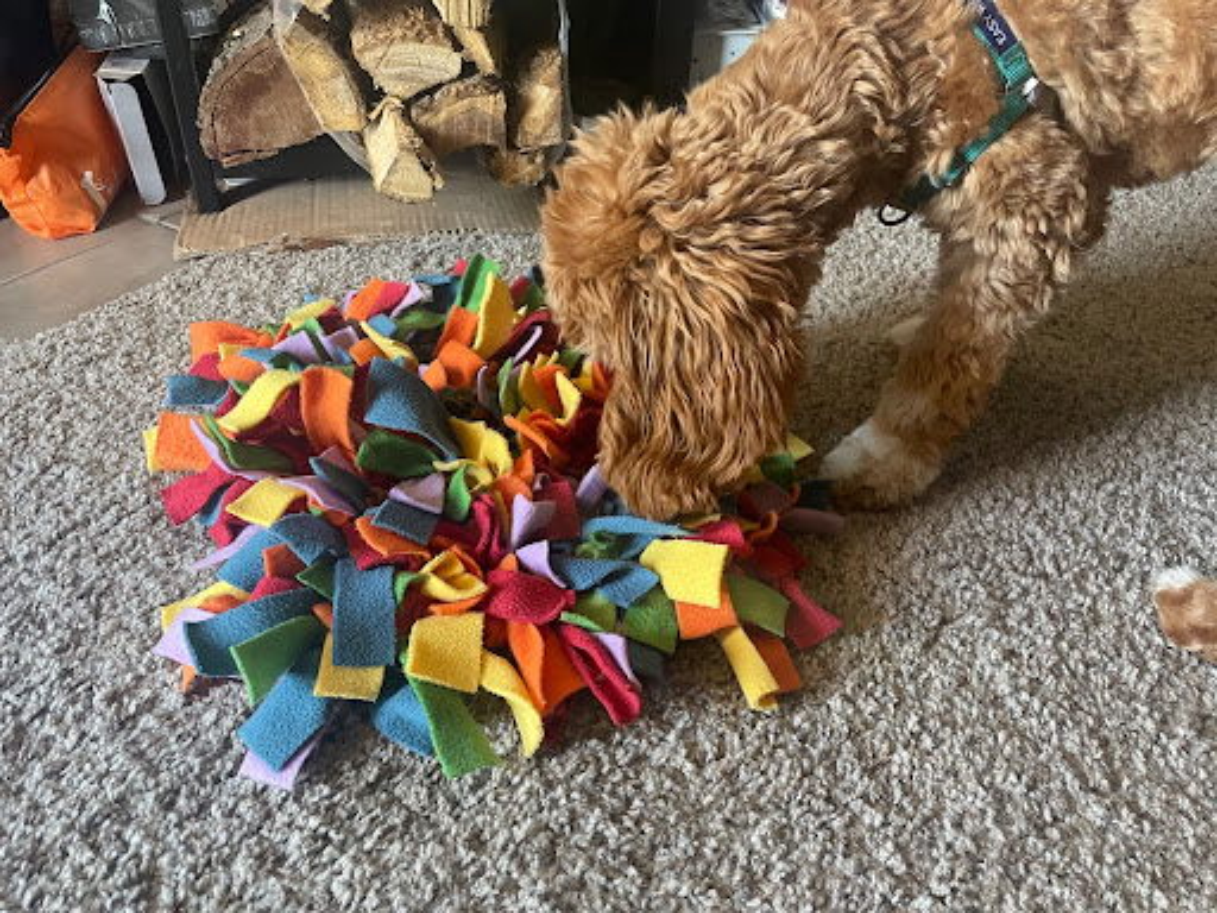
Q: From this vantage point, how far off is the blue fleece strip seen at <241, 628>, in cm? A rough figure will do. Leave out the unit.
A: 82
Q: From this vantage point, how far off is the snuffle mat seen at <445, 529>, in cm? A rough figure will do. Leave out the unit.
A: 89
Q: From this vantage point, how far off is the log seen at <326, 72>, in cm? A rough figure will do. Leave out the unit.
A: 122
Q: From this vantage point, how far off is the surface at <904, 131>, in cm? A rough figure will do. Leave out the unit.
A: 86
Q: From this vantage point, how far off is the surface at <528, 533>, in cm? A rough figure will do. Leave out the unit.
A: 88
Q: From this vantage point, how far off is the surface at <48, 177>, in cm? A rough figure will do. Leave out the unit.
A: 133
